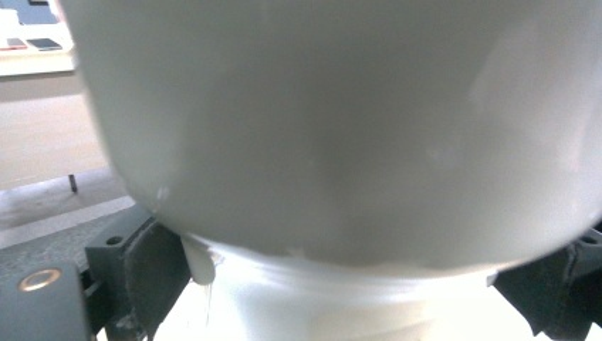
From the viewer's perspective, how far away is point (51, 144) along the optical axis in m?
1.202

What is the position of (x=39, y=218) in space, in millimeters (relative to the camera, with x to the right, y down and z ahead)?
(-1189, 214, 1386)

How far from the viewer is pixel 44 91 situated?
43.82 inches

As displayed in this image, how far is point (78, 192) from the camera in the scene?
60.57 inches

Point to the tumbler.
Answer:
(334,128)

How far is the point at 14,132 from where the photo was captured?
1.120 m

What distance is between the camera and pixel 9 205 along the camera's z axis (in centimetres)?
143.2

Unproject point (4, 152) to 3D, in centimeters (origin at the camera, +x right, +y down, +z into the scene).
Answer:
(-109.6, -6.7, 113.2)

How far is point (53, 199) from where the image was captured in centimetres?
148.8

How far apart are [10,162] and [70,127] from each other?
9.34 inches

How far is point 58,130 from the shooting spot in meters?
1.193

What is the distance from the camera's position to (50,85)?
1.113 m

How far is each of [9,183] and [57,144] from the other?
227mm
